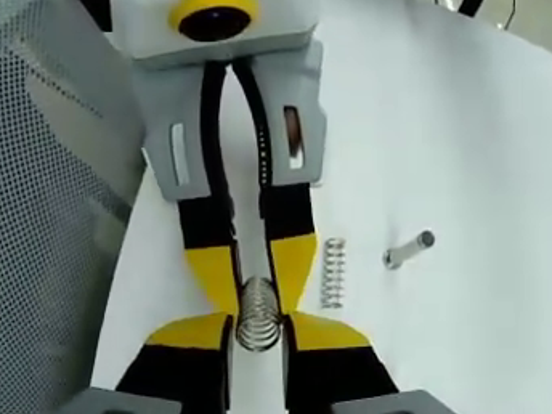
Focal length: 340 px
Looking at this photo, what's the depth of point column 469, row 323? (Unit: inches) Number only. 9.4
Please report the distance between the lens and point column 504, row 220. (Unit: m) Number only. 0.278
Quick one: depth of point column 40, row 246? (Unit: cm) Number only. 19.3
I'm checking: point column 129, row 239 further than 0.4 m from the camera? no
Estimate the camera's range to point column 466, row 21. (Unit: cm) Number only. 40.0
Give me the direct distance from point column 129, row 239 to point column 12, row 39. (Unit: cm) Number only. 16.9
